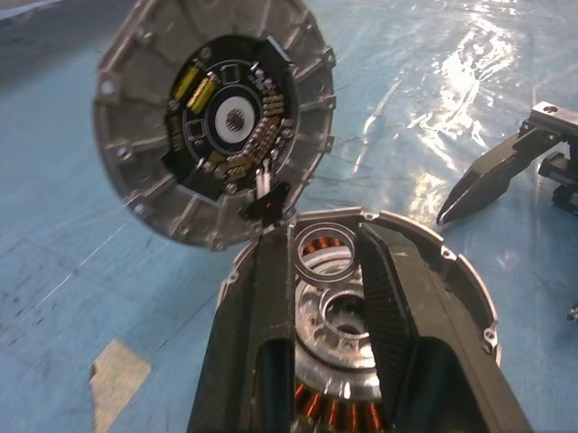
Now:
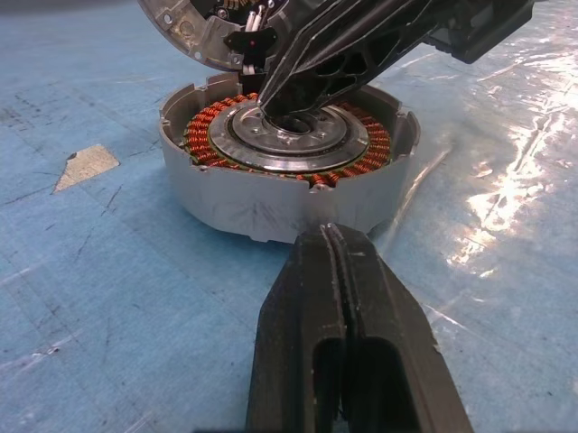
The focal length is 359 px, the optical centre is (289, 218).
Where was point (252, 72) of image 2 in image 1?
[272, 229]
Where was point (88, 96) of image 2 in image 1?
[65, 257]
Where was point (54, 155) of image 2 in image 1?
[70, 376]
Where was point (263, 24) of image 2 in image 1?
[273, 179]
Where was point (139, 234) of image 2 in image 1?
out of view
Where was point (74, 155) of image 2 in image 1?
[94, 369]
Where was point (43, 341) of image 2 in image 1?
out of view
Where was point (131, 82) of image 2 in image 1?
[105, 219]
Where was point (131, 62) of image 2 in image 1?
[91, 183]
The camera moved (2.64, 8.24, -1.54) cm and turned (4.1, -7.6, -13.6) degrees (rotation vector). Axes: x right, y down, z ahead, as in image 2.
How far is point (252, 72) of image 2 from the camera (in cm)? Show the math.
Match in image 1: (272, 229)
Lens distortion: small
Without the rotation = (272, 229) rotated by (-4.1, 7.6, 13.6) degrees = (314, 256)
Disparity in y = 256 - 72 = 184 px
Pixels from centre = 256 - 218 = 38 px
Depth = (focal length · move down - pixels from centre · move ahead) / disparity = (359 · 8.24 - 38 · (-1.54)) / 184 = (2958.16 - (-58.52)) / 184 = 3016.68 / 184 = 16.4 cm
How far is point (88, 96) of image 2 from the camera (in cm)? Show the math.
Match in image 1: (65, 257)
Lens distortion: small
Without the rotation = (65, 257) rotated by (-4.1, 7.6, 13.6) degrees = (120, 234)
Disparity in y = 234 - 96 = 138 px
Pixels from centre = 234 - 218 = 16 px
Depth = (focal length · move down - pixels from centre · move ahead) / disparity = (359 · 8.24 - 16 · (-1.54)) / 138 = (2958.16 - (-24.64)) / 138 = 2982.8 / 138 = 21.6 cm
